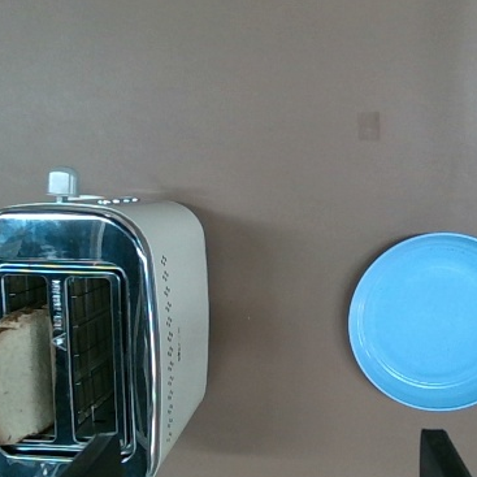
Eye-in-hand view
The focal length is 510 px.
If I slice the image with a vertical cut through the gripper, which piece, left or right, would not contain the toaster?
Right.
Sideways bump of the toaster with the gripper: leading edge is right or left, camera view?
Left.
